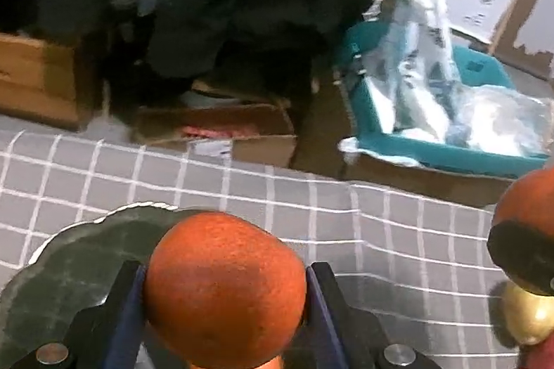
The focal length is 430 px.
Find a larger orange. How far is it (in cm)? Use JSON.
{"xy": [223, 287], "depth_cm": 9.9}
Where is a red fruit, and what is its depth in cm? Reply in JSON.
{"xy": [548, 360], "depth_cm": 28.7}
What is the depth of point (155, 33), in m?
0.542
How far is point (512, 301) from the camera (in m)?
0.328
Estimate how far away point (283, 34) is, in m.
0.631
